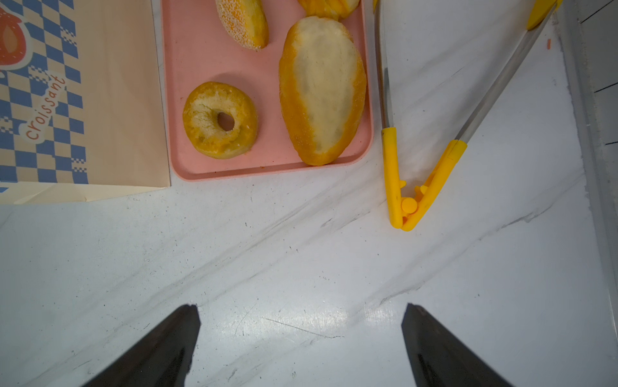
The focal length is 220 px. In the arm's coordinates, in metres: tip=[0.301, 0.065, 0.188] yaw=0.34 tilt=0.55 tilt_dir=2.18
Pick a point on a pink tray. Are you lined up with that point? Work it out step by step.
Pink tray: pixel (204, 57)
Where the gripper would land: (325, 247)
Error right in the image ≈ -0.165 m
Error up in the image ≈ 0.239 m
Image right, in the arm's axes = (cos(yaw), sin(yaw)) = (cos(0.34), sin(0.34)) = (0.943, 0.333)
Image up, in the arm's axes = (-sin(yaw), cos(yaw)) = (-0.333, 0.943)
Move = error right × image right + error up × image up = -0.165 × (0.943, 0.333) + 0.239 × (-0.333, 0.943) = (-0.235, 0.170) m
Goal = tip + move = (0.301, 0.065) + (-0.235, 0.170) = (0.066, 0.235) m
Distance to move = √((-0.235)² + 0.170²) = 0.290 m
Lined up (within 0.02 m)? 0.290 ≥ 0.02, so no
